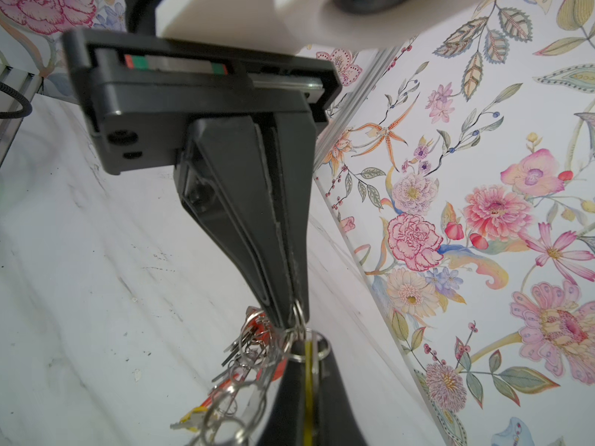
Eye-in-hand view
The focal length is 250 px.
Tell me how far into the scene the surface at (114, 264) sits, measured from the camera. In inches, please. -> approximately 15.4 in
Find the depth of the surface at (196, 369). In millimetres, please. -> approximately 364 mm
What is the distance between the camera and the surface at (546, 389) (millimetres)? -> approximately 442 mm
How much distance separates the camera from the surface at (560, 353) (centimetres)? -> approximately 43.0 cm
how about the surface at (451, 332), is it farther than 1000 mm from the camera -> no
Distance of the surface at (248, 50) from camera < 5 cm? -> no
